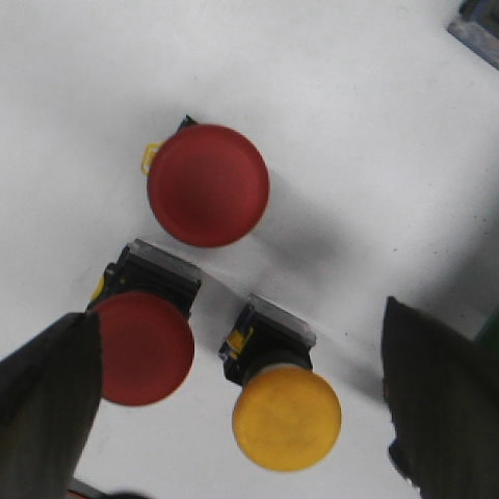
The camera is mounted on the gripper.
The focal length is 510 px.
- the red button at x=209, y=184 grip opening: 4 cm
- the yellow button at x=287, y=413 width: 4 cm
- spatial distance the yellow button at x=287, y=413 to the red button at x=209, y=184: 8 cm
